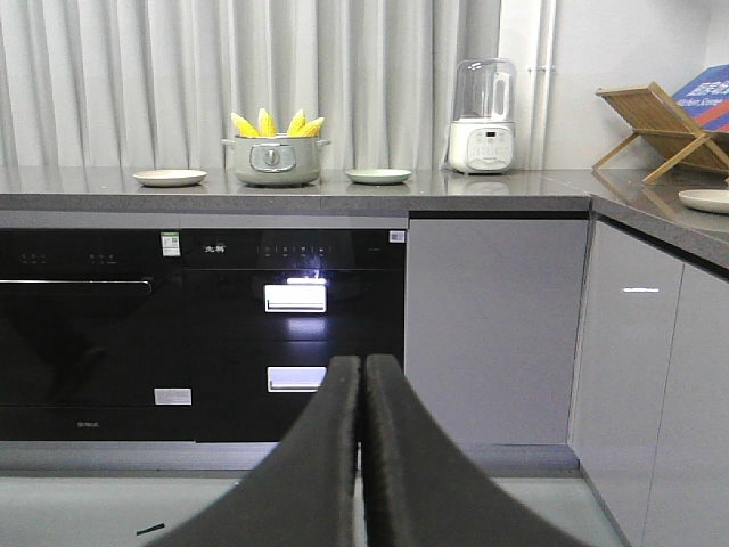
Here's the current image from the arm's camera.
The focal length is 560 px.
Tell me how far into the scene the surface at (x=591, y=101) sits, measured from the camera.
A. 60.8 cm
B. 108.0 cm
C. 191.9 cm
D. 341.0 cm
C
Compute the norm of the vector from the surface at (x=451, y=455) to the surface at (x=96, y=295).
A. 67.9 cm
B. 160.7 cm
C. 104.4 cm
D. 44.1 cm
B
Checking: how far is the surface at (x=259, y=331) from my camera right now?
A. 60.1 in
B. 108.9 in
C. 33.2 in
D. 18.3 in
A
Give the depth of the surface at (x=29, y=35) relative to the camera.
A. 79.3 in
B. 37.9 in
A
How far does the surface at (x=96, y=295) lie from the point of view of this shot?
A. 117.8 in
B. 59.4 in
B
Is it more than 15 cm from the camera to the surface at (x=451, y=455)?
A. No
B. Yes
A
